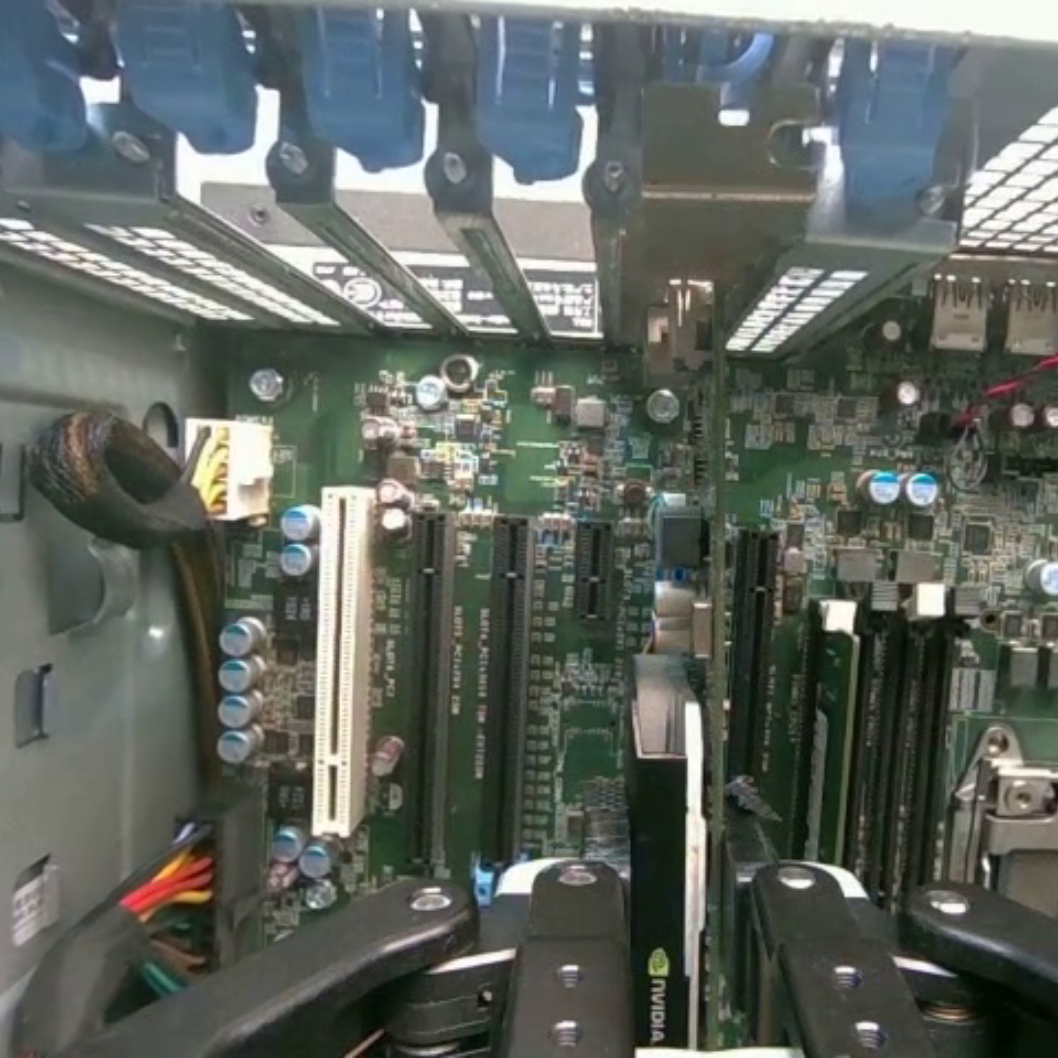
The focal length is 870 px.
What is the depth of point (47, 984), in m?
0.163
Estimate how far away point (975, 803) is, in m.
0.222
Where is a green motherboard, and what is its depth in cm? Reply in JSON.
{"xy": [589, 505], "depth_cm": 22.2}
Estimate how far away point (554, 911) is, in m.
0.098
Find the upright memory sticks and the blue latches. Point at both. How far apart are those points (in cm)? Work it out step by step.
Upright memory sticks: pixel (836, 730), depth: about 21.3 cm
Blue latches: pixel (523, 87), depth: about 9.5 cm
Offset in the image plane: about 11.5 cm
Depth offset = 21.3 - 9.5 = 11.8 cm
Distance = sqrt(offset in the image plane^2 + depth offset^2) = sqrt(11.5^2 + 11.8^2) = 16.5 cm
